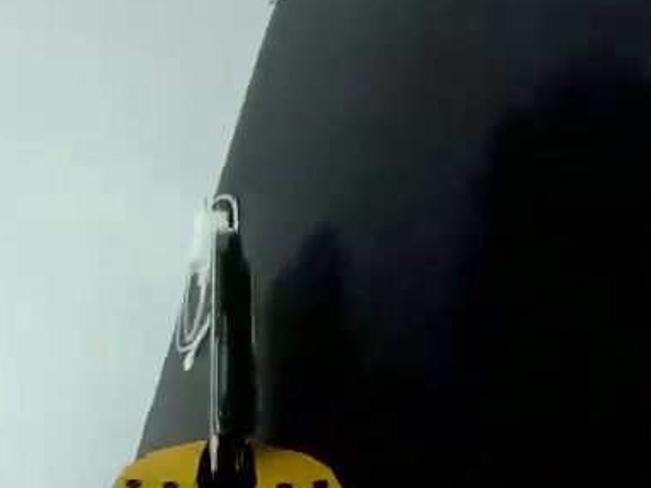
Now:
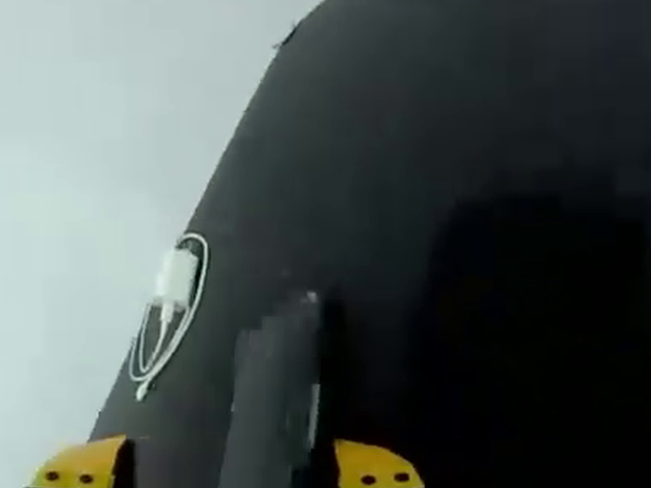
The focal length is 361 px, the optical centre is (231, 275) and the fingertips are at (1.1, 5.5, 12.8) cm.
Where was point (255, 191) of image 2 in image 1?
[274, 141]
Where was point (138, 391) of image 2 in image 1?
[186, 362]
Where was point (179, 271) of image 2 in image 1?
[211, 230]
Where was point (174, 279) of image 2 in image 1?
[207, 240]
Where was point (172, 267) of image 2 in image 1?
[204, 227]
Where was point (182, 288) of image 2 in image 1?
[215, 249]
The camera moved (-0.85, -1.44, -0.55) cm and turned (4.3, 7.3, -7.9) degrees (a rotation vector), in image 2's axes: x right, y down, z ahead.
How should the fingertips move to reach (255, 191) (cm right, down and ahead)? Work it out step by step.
Match in image 1: (274, 141)
Lens distortion: too large to triangulate
Depth ≈ 29.3 cm
Right of the camera ≈ 2.0 cm
Down from the camera ≈ -7.0 cm
Offset = (right, down, depth) - fingertips = (2.0, -7.0, 29.3) - (1.1, 5.5, 12.8) = (0.9, -12.5, 16.5) cm
Is that point where the fingertips would close? no
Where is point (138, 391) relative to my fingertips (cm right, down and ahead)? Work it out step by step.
Match in image 1: (186, 362)
Lens distortion: too large to triangulate
Depth ≈ 32.8 cm
Right of the camera ≈ -9.0 cm
Down from the camera ≈ 11.2 cm
Offset = (right, down, depth) - fingertips = (-9.0, 11.2, 32.8) - (1.1, 5.5, 12.8) = (-10.1, 5.7, 20.0) cm
Is that point where the fingertips would close? no
